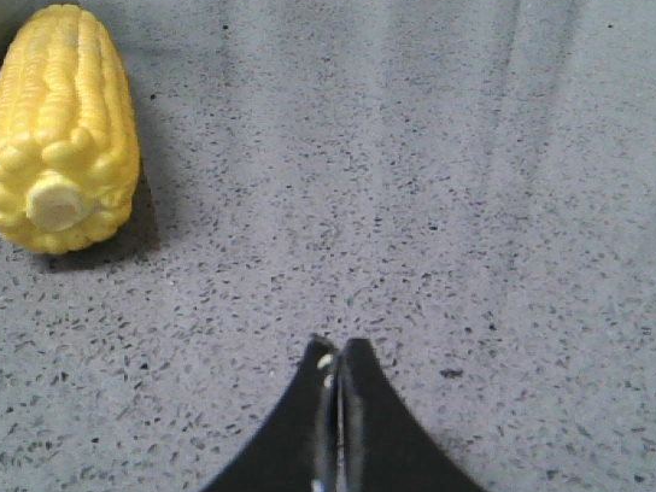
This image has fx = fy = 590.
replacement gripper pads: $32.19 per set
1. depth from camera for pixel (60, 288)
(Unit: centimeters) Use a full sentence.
From the lens, pixel (60, 288) is about 19.1 centimeters away.
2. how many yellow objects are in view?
just one
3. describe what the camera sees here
A yellow corn cob lies at the upper left of a grey speckled surface, with a dark gripper reaching in from the bottom.
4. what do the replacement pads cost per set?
$32.19 per set
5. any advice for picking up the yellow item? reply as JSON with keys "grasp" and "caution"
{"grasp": "close the jaws across its narrow sides, around the middle", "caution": "it's rounded, so grip gently and watch for rolling"}
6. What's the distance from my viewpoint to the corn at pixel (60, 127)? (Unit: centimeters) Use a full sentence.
Seen from the camera, the corn at pixel (60, 127) lies at a depth of 17.5 centimeters.
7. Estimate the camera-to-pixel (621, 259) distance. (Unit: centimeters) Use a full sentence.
In this image, the depth of pixel (621, 259) is roughly 20.4 centimeters.
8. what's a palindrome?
It's a word or phrase that reads the same forwards and backwards, like "level".
